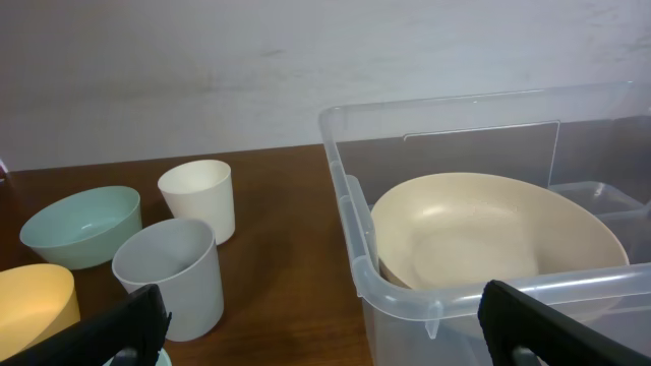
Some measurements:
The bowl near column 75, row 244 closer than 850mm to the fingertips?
yep
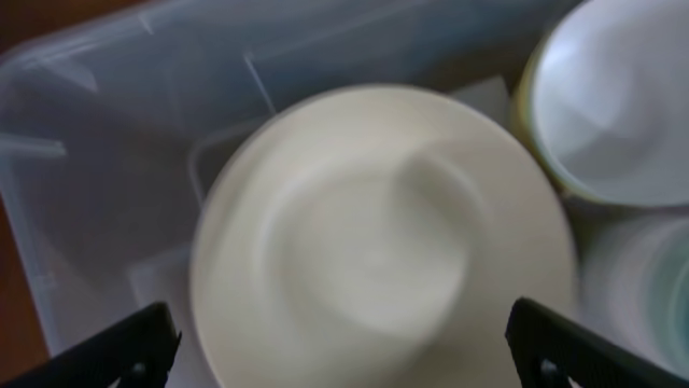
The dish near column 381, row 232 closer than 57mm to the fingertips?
nope
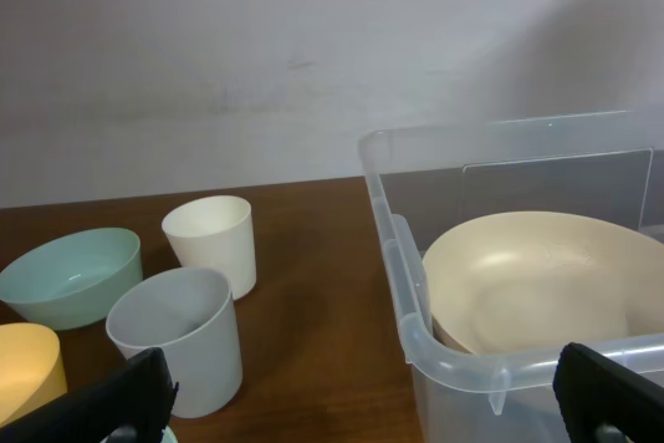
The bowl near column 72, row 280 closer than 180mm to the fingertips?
nope
